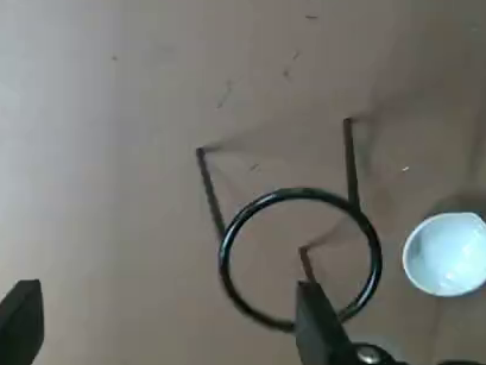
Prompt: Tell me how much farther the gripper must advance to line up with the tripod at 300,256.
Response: 20.2 centimeters

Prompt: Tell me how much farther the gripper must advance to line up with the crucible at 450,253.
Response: 17.9 centimeters

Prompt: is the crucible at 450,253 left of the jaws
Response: Nope

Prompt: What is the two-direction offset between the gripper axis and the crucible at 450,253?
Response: Right 19.6 centimeters and down 6.0 centimeters

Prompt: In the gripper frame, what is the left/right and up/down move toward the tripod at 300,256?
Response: Right 8.9 centimeters and down 7.1 centimeters

